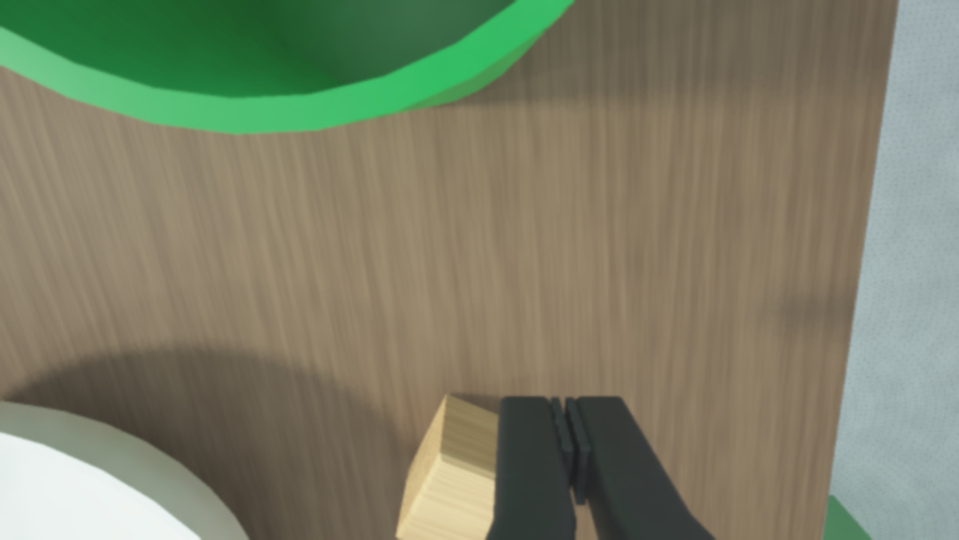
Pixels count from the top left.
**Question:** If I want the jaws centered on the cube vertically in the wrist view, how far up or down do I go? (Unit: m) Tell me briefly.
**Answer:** Should be 0.04 m down.

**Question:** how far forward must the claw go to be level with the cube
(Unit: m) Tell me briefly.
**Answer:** Close to 0.03 m.

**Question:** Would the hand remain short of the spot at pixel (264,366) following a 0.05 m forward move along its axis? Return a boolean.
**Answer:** true

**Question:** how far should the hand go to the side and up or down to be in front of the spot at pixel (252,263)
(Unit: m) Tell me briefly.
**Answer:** Approximately 0.08 m to the left and 0.01 m up.

